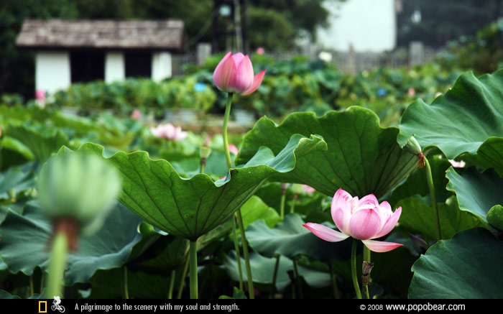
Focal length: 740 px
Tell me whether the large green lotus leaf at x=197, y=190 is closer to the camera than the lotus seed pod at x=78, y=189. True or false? False
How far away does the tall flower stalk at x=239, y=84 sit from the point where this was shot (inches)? 63.4 inches or so.
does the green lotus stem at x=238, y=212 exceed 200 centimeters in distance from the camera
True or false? False
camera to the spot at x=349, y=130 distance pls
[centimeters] The depth is 162.7 centimeters.
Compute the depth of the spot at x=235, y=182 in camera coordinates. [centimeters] The spot at x=235, y=182 sits about 140.8 centimeters away.
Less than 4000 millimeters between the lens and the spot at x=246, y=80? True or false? True
